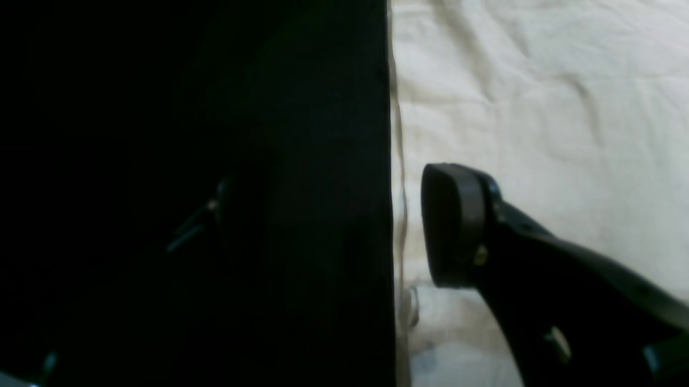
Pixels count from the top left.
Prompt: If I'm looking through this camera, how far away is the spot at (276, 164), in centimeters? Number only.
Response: 21.4

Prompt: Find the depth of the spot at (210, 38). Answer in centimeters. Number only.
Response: 23.2

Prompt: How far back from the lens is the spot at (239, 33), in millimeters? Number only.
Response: 228

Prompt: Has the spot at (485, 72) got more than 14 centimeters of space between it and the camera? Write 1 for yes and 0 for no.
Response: 1

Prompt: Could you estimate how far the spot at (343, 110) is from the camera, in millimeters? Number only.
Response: 208

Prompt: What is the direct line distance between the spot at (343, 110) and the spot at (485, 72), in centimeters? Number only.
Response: 9.8

